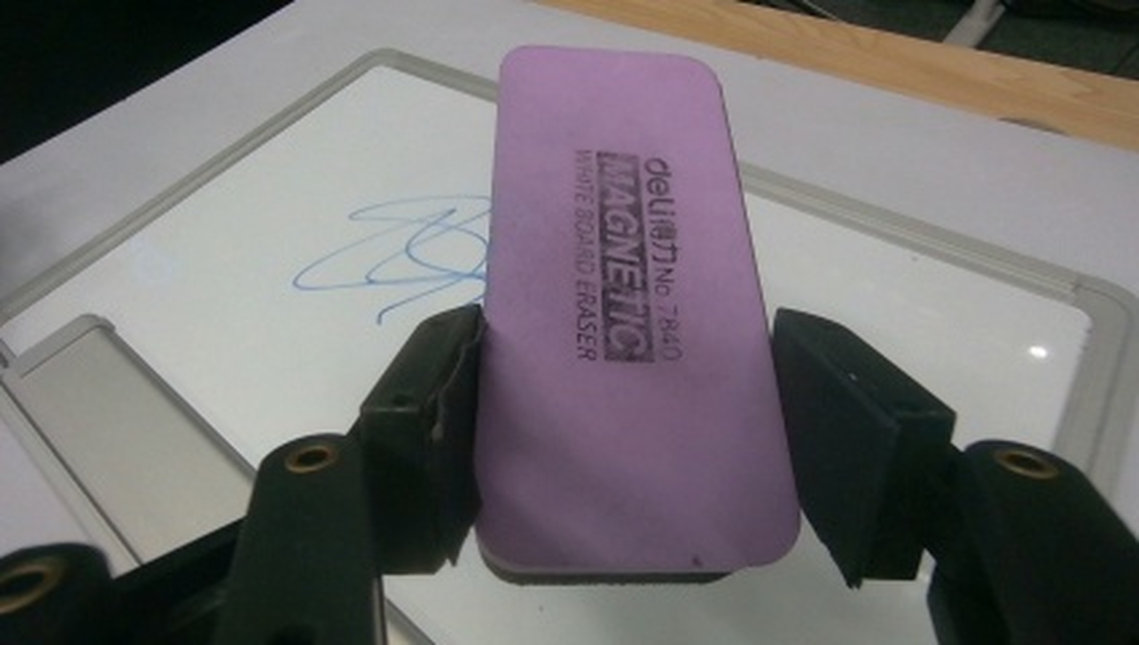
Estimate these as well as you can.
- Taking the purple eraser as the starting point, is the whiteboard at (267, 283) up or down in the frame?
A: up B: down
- A
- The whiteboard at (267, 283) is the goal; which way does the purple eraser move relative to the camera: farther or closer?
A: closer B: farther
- B
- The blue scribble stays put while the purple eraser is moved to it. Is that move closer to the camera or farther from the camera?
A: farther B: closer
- A
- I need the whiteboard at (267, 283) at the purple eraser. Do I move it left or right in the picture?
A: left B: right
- B
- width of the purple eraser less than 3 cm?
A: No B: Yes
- A
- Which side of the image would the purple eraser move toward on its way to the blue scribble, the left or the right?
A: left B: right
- A
